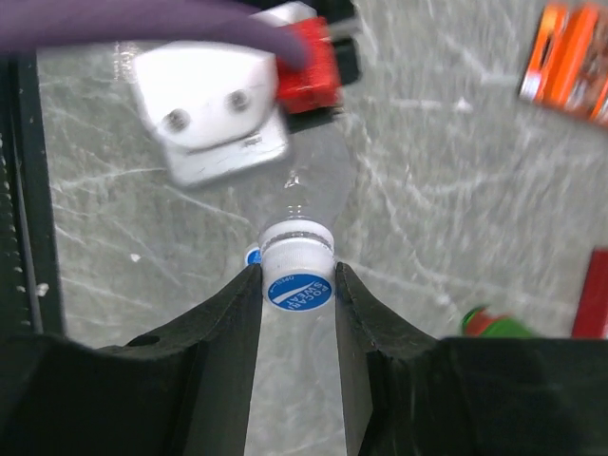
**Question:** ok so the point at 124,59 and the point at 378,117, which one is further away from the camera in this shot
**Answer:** Of the two, the point at 124,59 and the point at 378,117, the farther is the point at 378,117.

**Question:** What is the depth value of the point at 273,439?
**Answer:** From where the picture was taken, the point at 273,439 is about 0.473 m away.

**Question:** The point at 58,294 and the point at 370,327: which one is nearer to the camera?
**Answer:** Checking the point at 58,294 against the point at 370,327, the one with less depth is the point at 370,327.

